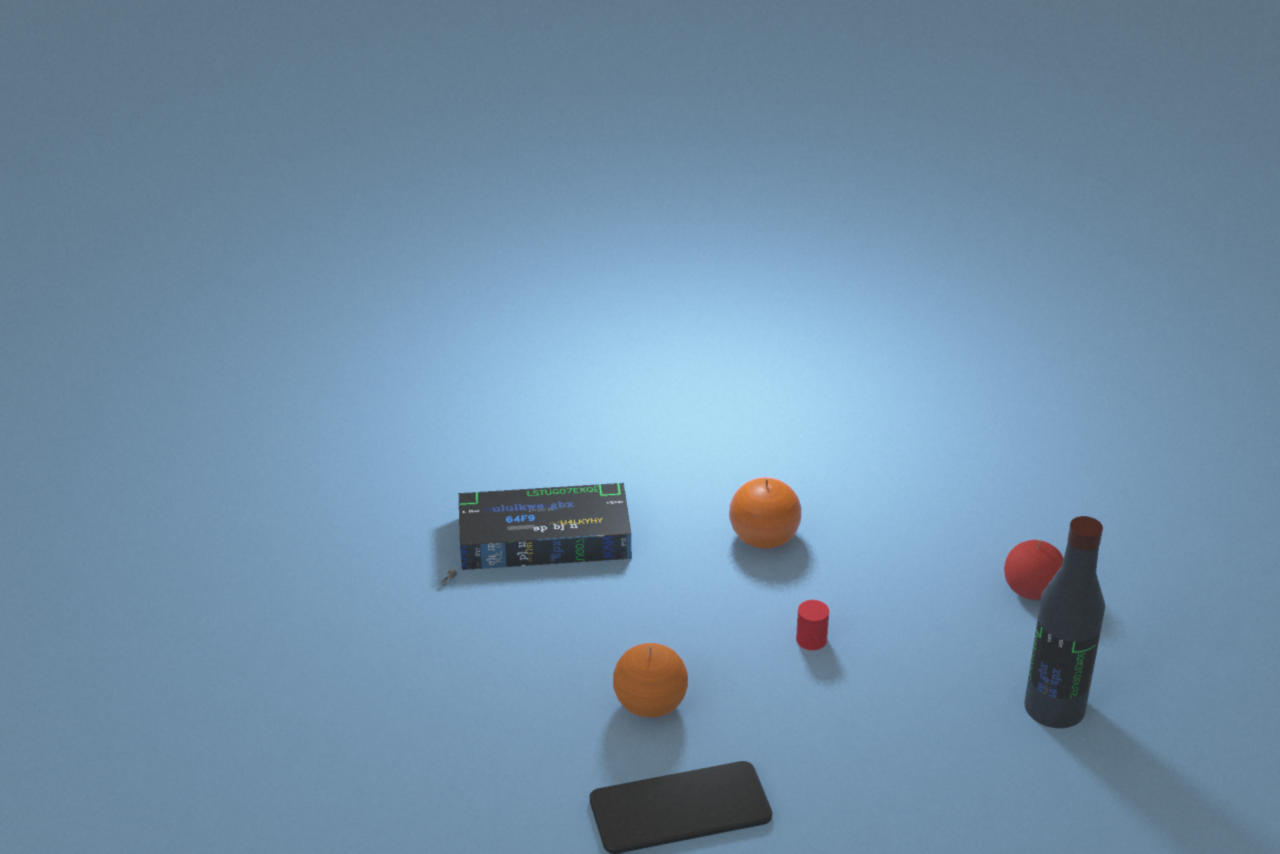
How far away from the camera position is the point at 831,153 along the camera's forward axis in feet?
9.18

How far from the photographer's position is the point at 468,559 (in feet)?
6.67

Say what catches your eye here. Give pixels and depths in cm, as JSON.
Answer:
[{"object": "phone", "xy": [679, 807], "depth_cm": 175.6}, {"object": "cylinder", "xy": [812, 624], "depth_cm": 191.7}]

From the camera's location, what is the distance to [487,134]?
9.356 feet

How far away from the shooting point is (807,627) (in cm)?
192.1

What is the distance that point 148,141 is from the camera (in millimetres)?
2839

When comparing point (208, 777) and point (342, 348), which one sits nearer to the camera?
point (208, 777)

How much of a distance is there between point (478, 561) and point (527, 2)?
1.49 m

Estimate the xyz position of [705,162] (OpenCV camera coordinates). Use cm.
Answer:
(9.6, -38.9, 277.8)

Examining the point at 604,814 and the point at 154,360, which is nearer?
the point at 604,814

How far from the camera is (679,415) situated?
226.9cm

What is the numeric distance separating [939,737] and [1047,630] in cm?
15.3

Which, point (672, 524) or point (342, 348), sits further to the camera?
point (342, 348)

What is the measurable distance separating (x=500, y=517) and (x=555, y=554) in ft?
0.24

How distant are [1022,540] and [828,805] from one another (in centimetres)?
45.6

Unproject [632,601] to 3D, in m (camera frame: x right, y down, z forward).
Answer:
(-0.008, 0.185, 2.000)

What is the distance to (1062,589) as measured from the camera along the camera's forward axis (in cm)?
176.3

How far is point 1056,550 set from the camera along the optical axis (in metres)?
1.98
